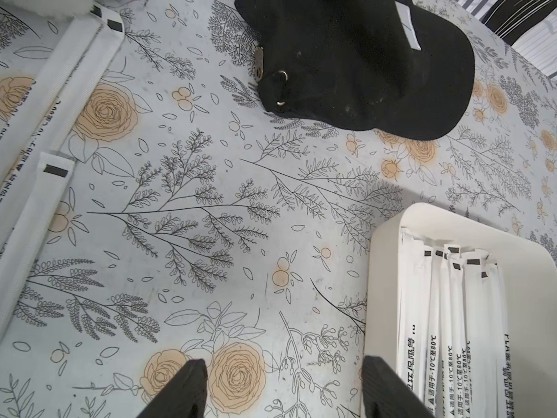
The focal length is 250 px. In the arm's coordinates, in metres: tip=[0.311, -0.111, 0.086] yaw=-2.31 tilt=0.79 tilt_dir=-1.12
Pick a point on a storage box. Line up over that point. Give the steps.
Storage box: at (545, 414)
Where the gripper would land: (238, 337)
Gap right in the picture ≈ 0.262 m
Gap up in the picture ≈ -0.069 m
Picture right, in the arm's axes = (cos(yaw), sin(yaw)) = (cos(-2.31), sin(-2.31)) = (-0.674, -0.739)
Picture up, in the arm's axes = (-sin(yaw), cos(yaw)) = (0.739, -0.674)
Move = gap right × picture right + gap up × picture up = 0.262 × (-0.674, -0.739) + (-0.069) × (0.739, -0.674) = (-0.228, -0.147) m
Goal = tip + move = (0.311, -0.111) + (-0.228, -0.147) = (0.083, -0.258) m
Distance to move = √((-0.228)² + (-0.147)²) = 0.271 m
Lined up before moving (within 0.02 m)? 0.271 ≥ 0.02, so no
